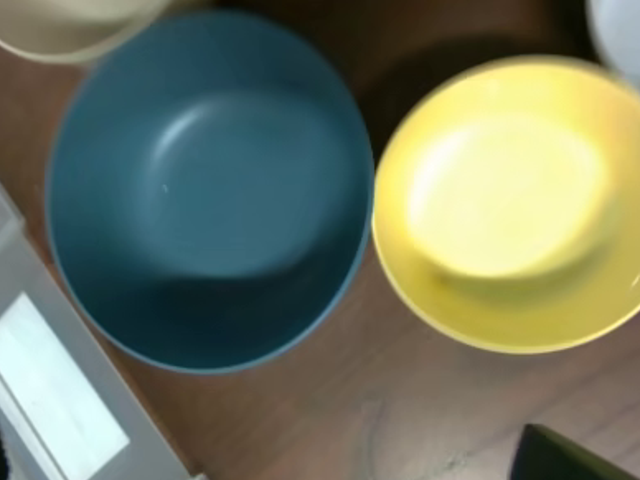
Input: What's the straight-line gap from fingertip to the dark blue bowl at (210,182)?
[1] 34 cm
[2] 11 cm
[3] 23 cm
[4] 16 cm
Output: 3
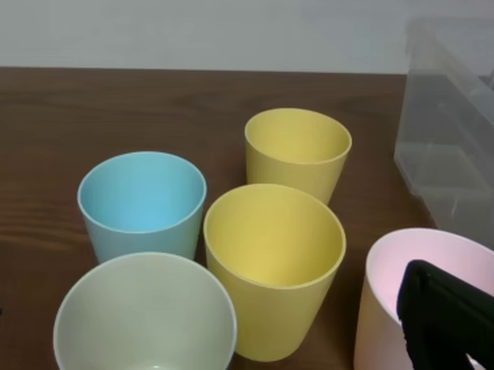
Input: What's the straight-line gap from fingertip to the pink cup?
[1] 61 cm
[2] 19 cm
[3] 34 cm
Output: 2
